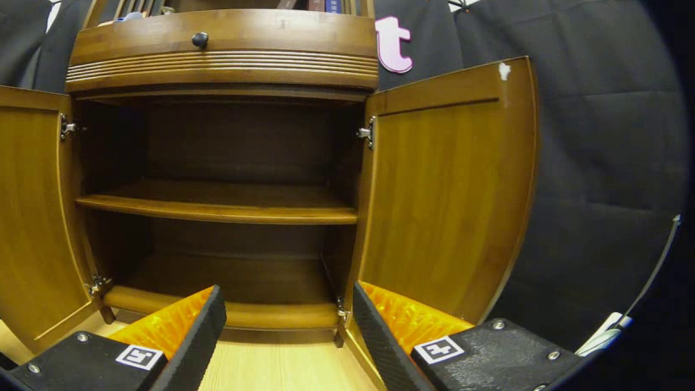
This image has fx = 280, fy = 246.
**Question:** what depth is the spot at (x=471, y=260) at
No need to be exact.
**Answer:** approximately 231 millimetres

**Question:** In three-dimensional space, how far apart are the spot at (x=422, y=37) and the spot at (x=236, y=230)? No need to be exact.
**Answer:** approximately 1206 millimetres

**Question:** What depth would a depth sensor at the camera report for the spot at (x=399, y=305)? No need to be exact.
**Answer:** approximately 128 millimetres

**Question:** distance the spot at (x=399, y=305) and the spot at (x=174, y=275)
No need to be exact.
**Answer:** approximately 730 millimetres

**Question:** What distance is the spot at (x=312, y=195) from the camera at? No need to be exact.
**Answer:** approximately 647 millimetres

